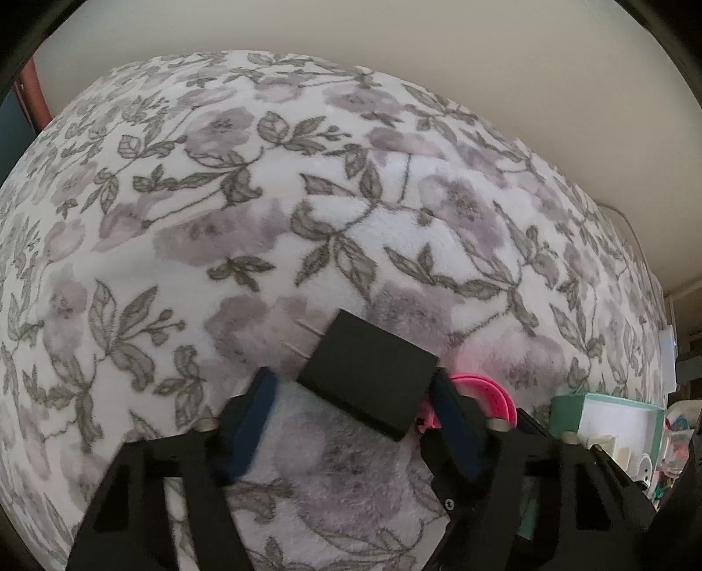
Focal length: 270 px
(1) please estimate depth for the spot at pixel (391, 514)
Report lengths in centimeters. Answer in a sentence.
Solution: From the viewpoint of this photo, the spot at pixel (391, 514) is 10.9 centimeters away.
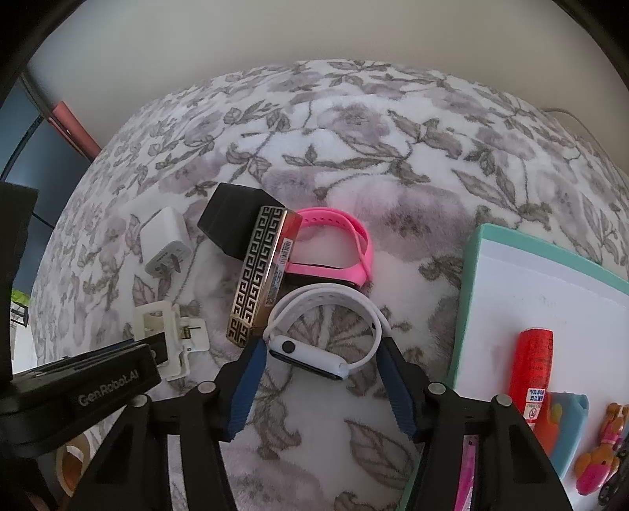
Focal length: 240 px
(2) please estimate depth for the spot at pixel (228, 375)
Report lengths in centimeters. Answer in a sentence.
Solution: From the viewpoint of this photo, the spot at pixel (228, 375) is 7.8 centimeters away.
